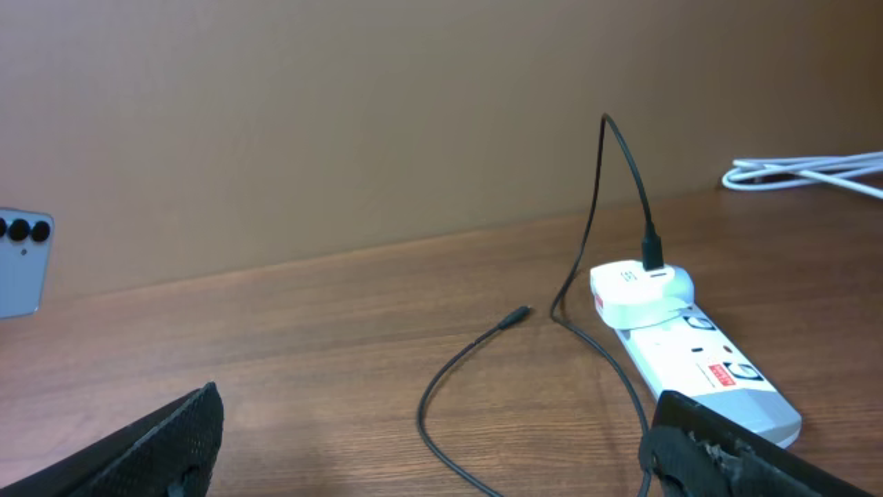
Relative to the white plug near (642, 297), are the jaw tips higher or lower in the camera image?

lower

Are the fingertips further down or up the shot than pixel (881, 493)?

up

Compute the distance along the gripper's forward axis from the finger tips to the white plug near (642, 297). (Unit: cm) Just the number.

21.4

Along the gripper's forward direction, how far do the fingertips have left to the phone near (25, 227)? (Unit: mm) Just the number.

186

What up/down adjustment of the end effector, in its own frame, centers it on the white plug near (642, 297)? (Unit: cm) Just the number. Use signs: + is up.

-9.9

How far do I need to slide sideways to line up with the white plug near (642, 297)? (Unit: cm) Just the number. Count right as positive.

15.0

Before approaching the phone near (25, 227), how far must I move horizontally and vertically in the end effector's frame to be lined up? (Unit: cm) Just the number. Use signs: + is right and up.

[-26.1, -3.3]

